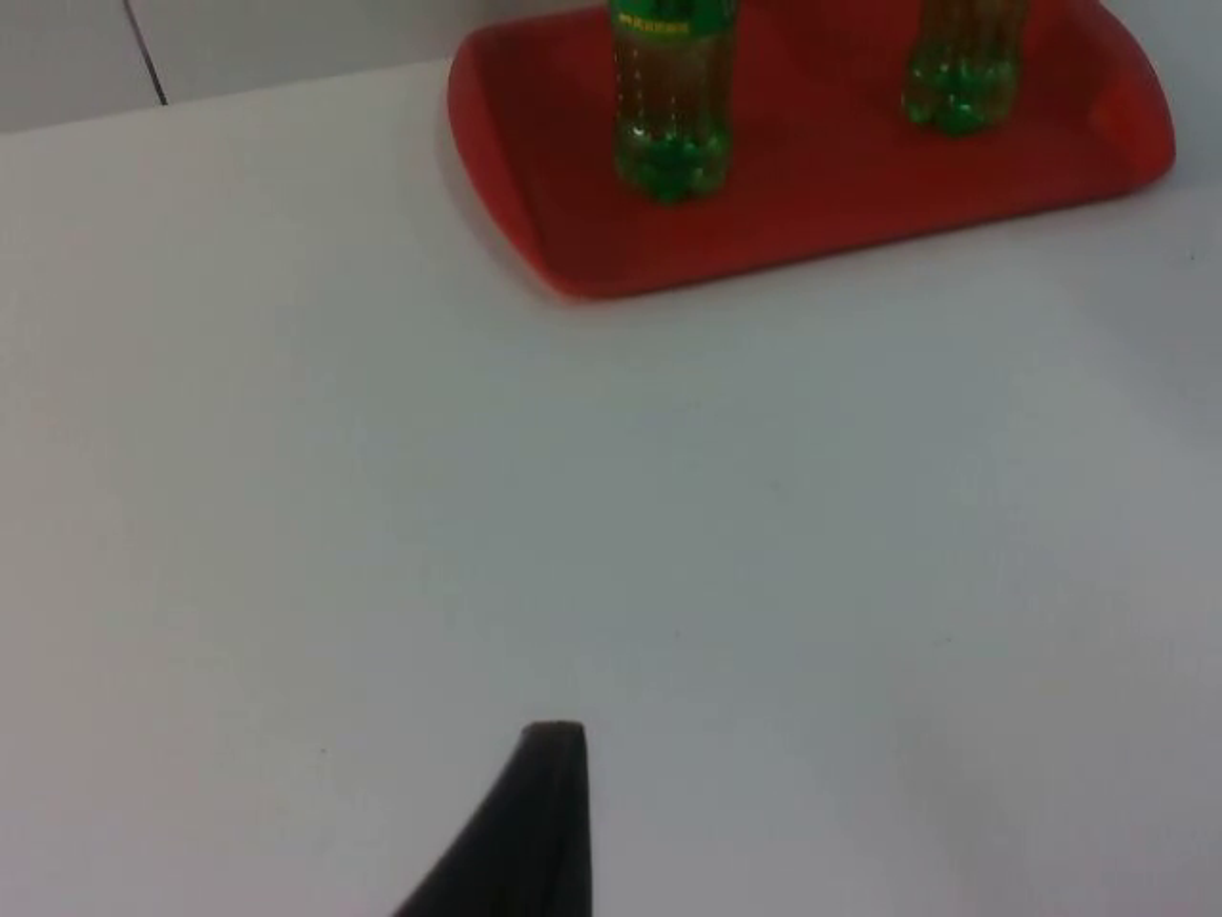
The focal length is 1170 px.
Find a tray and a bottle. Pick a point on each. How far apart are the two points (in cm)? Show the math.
Tray: at (833, 172), depth ≈ 63.7 cm
Bottle: at (673, 42), depth ≈ 55.2 cm
Gap across the image ≈ 9.9 cm
Depth gap = 63.7 - 55.2 = 8.5 cm
Straight-line distance = sqrt(gap across the image^2 + depth gap^2) = sqrt(9.9^2 + 8.5^2) = 13.0 cm
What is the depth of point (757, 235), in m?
0.601
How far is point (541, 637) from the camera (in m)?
0.461
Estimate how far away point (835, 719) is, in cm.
43.5
